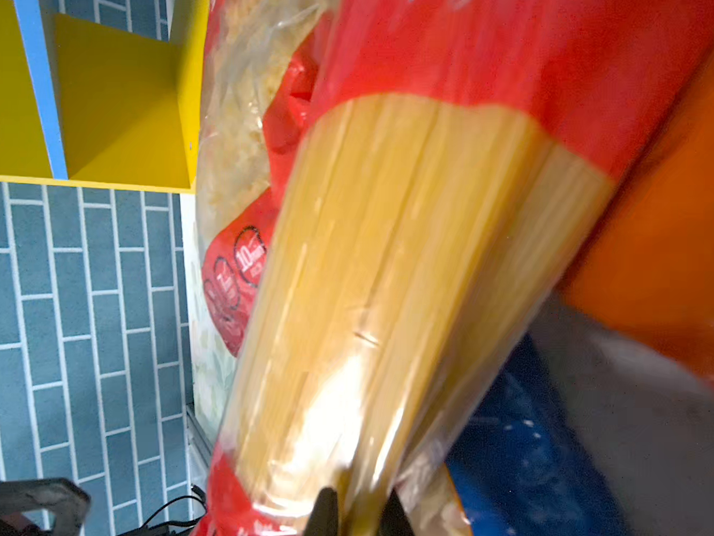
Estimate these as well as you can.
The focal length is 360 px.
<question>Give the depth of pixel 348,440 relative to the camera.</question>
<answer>around 8.0 centimetres</answer>
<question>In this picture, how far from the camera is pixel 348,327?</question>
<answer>around 8.1 centimetres</answer>
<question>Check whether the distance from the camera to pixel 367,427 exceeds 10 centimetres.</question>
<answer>nope</answer>
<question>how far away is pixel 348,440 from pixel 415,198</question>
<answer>around 5.2 centimetres</answer>
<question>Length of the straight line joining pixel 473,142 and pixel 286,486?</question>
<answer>around 8.5 centimetres</answer>
